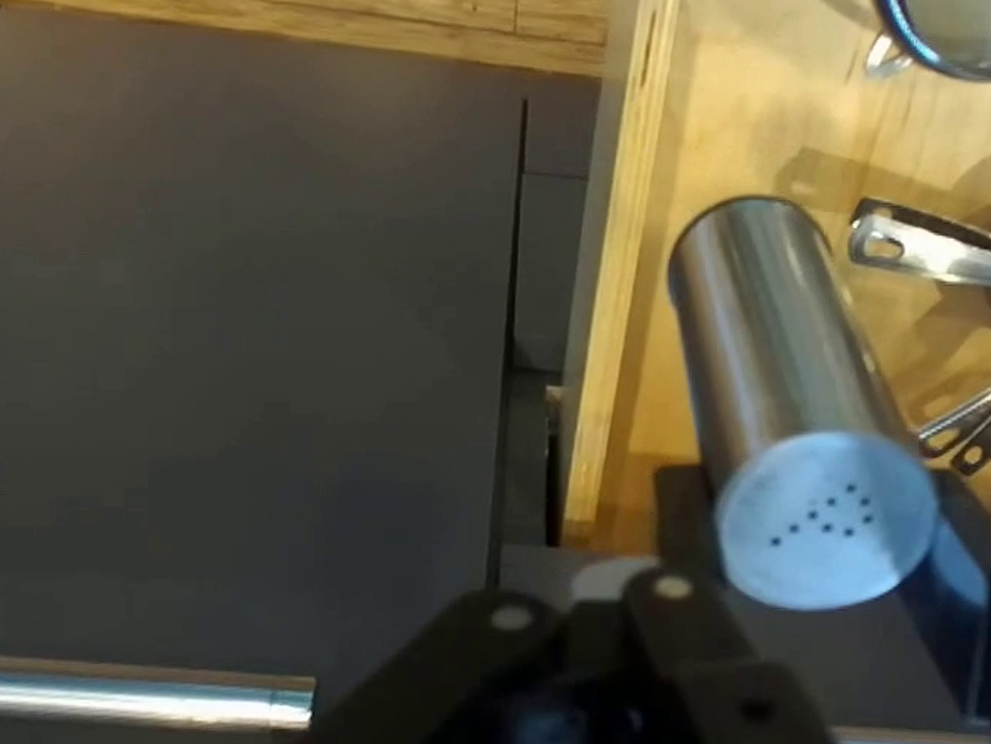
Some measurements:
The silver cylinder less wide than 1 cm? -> no
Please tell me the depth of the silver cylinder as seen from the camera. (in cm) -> Depth: 17.1 cm.
